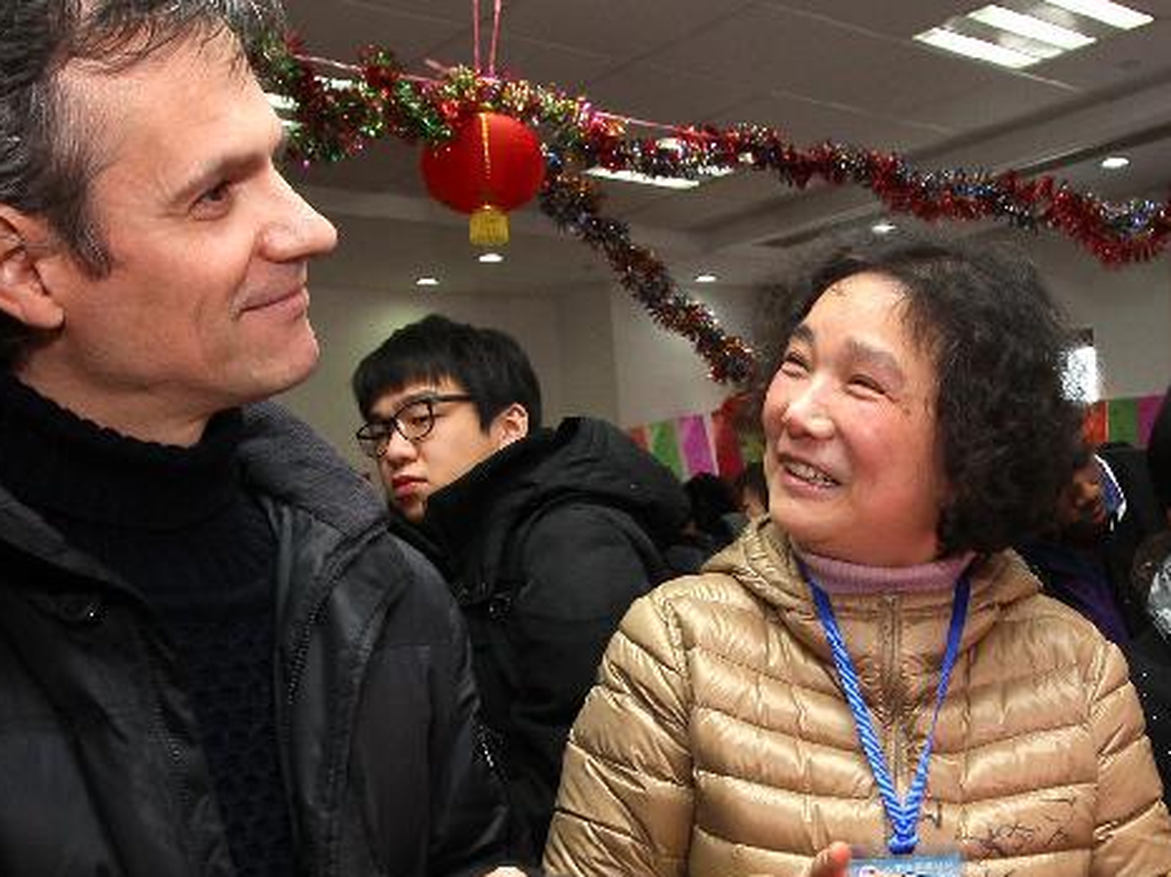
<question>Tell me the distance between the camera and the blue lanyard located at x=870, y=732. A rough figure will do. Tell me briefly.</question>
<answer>1142 millimeters or so.</answer>
